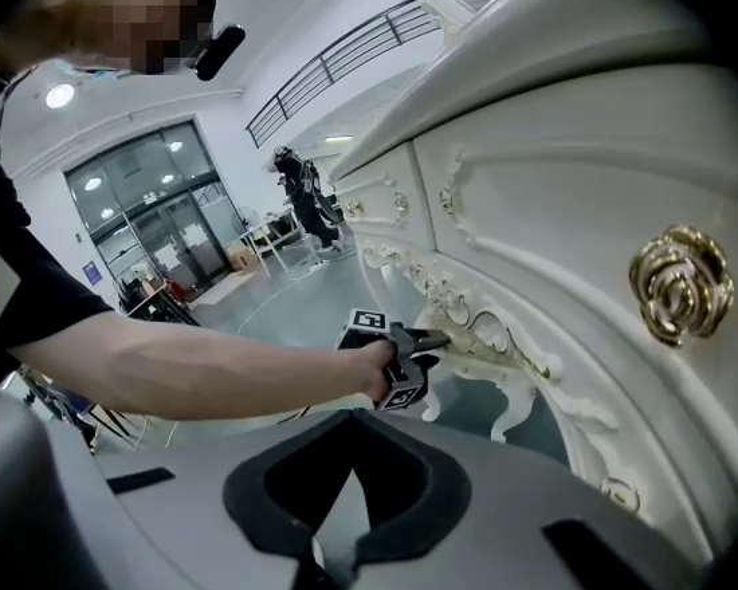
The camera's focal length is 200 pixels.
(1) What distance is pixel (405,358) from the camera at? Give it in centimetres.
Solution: In this image, the depth of pixel (405,358) is roughly 29.6 cm.
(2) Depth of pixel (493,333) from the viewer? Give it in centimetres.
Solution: In camera coordinates, pixel (493,333) has a depth of 16.3 cm.
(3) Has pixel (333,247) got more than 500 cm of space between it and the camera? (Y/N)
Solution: N.
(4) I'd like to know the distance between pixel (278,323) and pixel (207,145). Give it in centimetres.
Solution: The distance from pixel (278,323) to pixel (207,145) is 552.8 cm.
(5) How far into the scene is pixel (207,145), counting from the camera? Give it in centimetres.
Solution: Pixel (207,145) has a depth from the camera of 360.1 cm.
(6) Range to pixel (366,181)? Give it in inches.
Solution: Pixel (366,181) has a depth from the camera of 11.6 in.
